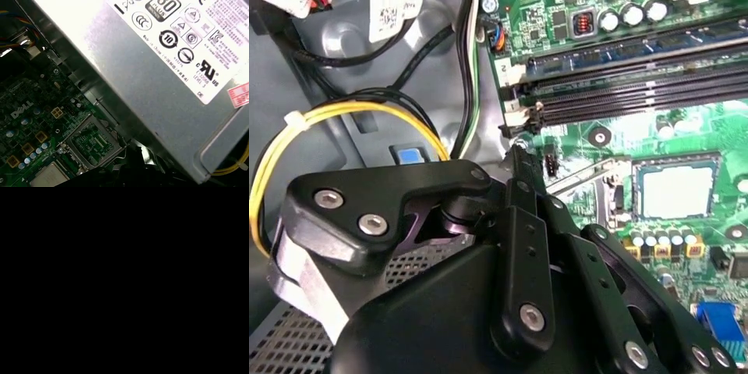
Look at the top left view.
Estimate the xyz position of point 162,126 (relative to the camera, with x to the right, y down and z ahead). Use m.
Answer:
(0.012, 0.010, 0.049)

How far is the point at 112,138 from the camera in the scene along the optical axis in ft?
0.606

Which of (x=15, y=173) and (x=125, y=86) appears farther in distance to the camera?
(x=15, y=173)

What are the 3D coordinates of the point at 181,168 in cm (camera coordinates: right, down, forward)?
(1.9, 2.4, 5.0)

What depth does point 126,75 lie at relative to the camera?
0.050m

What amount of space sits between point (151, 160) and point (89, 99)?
0.109m

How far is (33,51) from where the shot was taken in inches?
6.32

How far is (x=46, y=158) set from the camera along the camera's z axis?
0.170m

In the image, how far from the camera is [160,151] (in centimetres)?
6.0

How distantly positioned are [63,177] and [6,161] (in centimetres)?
6.5

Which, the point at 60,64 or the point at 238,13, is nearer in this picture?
the point at 238,13

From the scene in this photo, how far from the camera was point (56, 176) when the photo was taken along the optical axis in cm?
16.6

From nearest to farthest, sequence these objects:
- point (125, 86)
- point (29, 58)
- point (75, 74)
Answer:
point (125, 86) < point (29, 58) < point (75, 74)

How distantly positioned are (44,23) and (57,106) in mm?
129

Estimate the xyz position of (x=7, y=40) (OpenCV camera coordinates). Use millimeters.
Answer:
(-111, -52, 144)

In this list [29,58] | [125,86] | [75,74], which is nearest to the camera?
[125,86]

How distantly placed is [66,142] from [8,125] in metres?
0.067

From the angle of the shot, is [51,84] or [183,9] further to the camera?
[51,84]

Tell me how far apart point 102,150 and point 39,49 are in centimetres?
13.4

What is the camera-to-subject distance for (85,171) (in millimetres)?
173

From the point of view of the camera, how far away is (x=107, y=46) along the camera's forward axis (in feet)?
0.167

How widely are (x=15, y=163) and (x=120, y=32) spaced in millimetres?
185

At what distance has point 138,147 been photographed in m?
0.192
